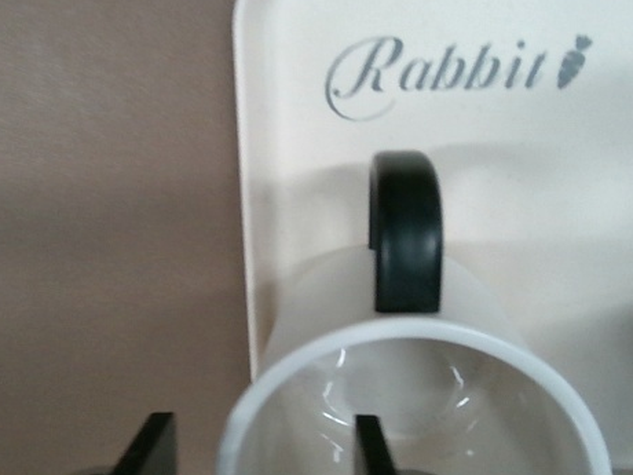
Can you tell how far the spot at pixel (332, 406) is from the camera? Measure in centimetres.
around 21.4 cm
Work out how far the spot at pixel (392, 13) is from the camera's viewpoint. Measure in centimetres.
around 17.9 cm
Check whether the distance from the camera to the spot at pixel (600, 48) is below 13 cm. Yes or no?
no
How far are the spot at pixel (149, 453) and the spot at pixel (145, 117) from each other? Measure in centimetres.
around 12.1 cm
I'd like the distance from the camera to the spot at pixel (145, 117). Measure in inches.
around 7.8 in
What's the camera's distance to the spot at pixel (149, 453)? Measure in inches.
around 5.3 in
